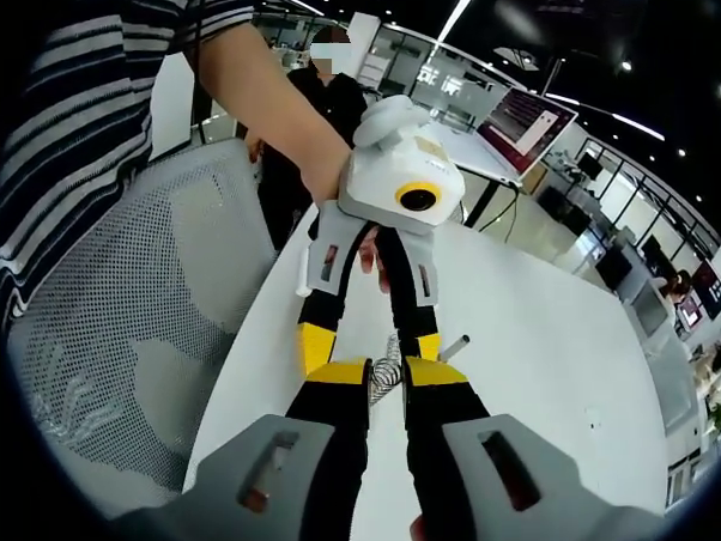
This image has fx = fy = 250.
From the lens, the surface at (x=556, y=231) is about three thousand one hundred eighty-eight millimetres away.
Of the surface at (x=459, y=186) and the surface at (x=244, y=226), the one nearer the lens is the surface at (x=459, y=186).
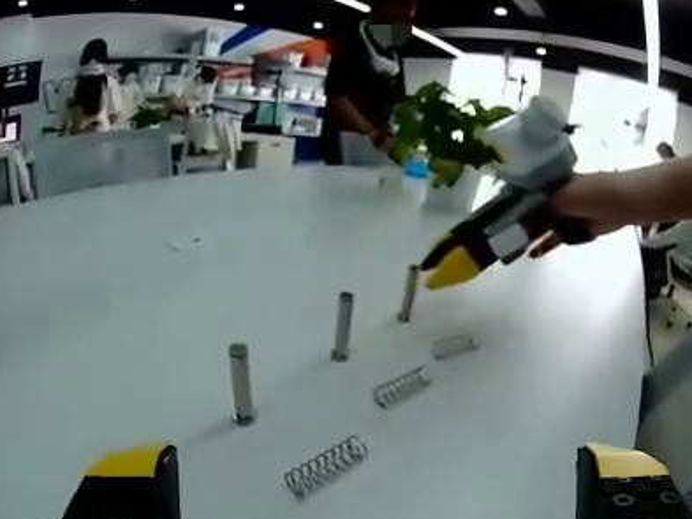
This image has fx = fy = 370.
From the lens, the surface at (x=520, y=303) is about four hundred fifty-seven millimetres away.
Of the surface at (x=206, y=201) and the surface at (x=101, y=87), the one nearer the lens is the surface at (x=206, y=201).
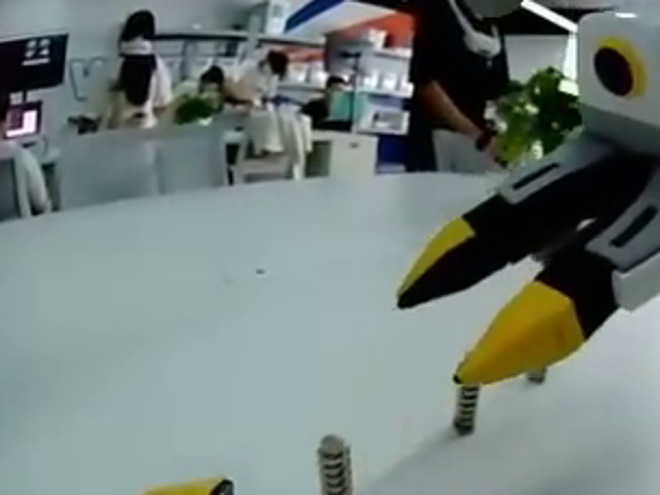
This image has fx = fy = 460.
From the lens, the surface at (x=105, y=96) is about two thousand one hundred thirty-three millimetres away.
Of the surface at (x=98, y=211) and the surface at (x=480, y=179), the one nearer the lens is the surface at (x=98, y=211).
